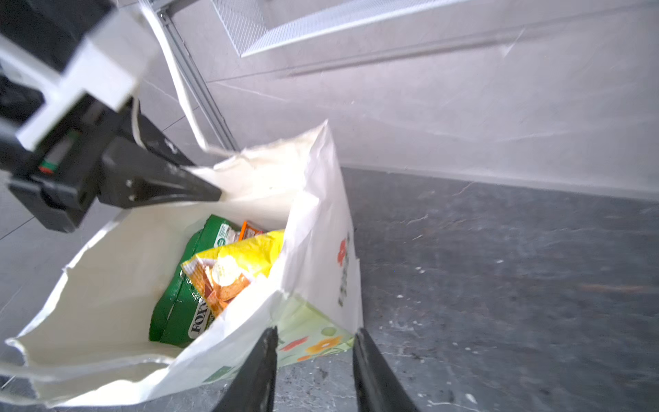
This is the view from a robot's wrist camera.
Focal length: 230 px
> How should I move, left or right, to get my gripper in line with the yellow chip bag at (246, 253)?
left
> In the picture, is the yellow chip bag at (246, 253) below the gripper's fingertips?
nope
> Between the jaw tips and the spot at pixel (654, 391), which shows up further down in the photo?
the spot at pixel (654, 391)
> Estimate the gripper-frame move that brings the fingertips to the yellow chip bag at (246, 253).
2.2 in to the left, 1.2 in down, 3.6 in forward
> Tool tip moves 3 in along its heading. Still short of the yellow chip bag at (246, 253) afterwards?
yep
